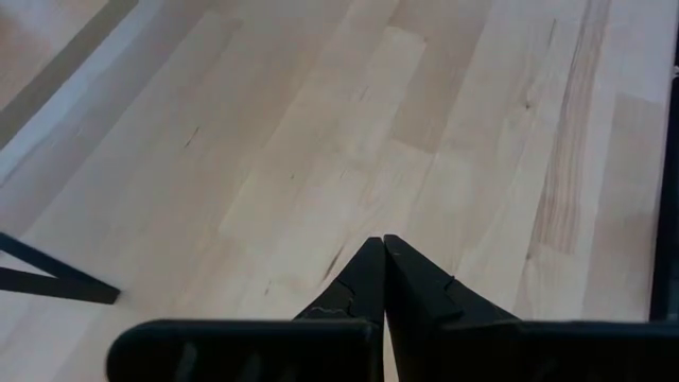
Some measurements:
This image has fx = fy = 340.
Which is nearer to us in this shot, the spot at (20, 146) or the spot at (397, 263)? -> The spot at (397, 263) is closer to the camera.
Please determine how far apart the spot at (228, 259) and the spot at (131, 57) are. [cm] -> Straight line: 23.8 cm.
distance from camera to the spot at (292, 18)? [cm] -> Its depth is about 37.0 cm.
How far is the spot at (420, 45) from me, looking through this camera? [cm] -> I'd estimate 36.2 cm.
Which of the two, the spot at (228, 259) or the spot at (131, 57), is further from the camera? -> Looks like the spot at (131, 57).
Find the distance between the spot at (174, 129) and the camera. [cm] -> About 31.1 cm.
